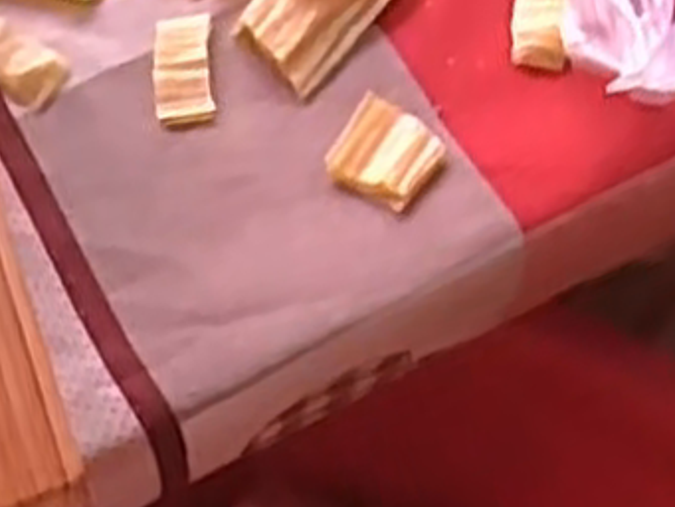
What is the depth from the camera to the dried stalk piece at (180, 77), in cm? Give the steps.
Opposite edges: (180, 16), (186, 126)
True size parallel to the image plane ≈ 2.2 cm
Size in the image = √((186 − 180)² + (126 − 16)²) = 110 px
Focal length ≈ 1430 px
Distance from the camera = focal length × true size ÷ size in the image = 1430 × 2.2 ÷ 110 = 28.6 cm
